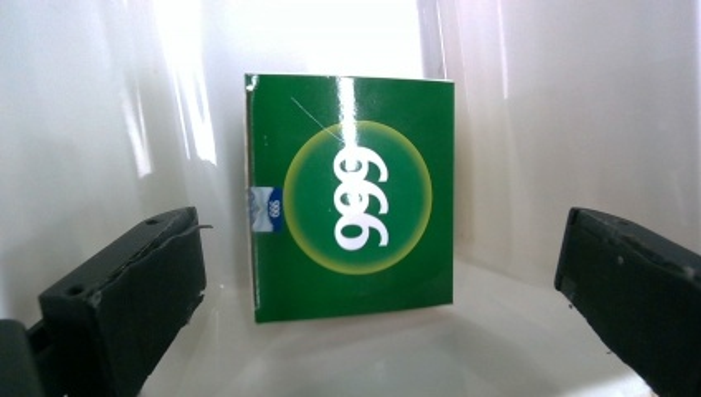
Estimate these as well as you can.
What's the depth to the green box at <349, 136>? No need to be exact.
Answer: 5 in
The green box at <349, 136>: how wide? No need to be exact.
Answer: 3 in
